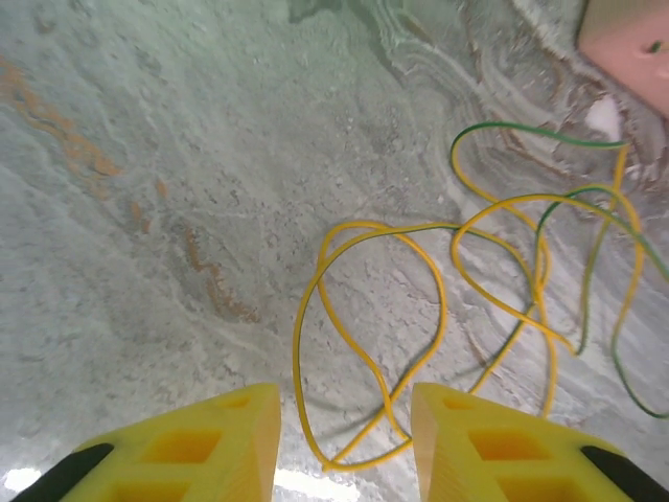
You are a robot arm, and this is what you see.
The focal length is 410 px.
- Does the surface at [300, 43] fall at a range of less than 9 centimetres from the camera?
- No
- Which is the more faraway one, the surface at [591, 96] or the surface at [358, 134]?
- The surface at [591, 96]
- Let me know the depth of the surface at [315, 290]. Spell it out.
- Thirteen centimetres
- how far between the surface at [222, 367] and the surface at [525, 141]
Spell it out.
- Thirteen centimetres
- Work out whether the surface at [222, 367] or the surface at [525, 141] is the more distant one.
- The surface at [525, 141]
- the camera and the surface at [211, 419] more than 10 centimetres apart?
- No
